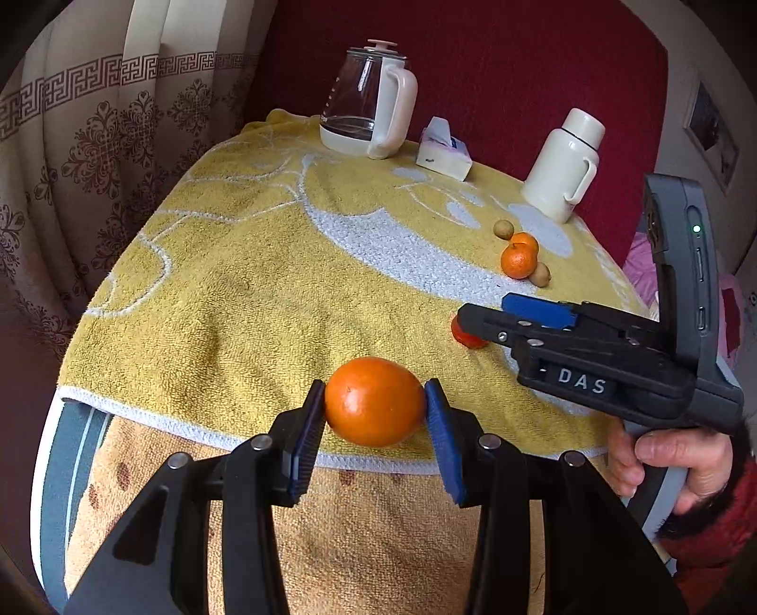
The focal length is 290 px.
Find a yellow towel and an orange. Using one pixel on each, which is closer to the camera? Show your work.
Yellow towel: pixel (290, 259), depth ≈ 22.3 cm
Orange: pixel (374, 400), depth ≈ 10.0 cm
Depths: 10.0 < 22.3
Closer: orange
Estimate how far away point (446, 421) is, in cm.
8.8
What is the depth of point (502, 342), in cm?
14.7
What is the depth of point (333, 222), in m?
0.27
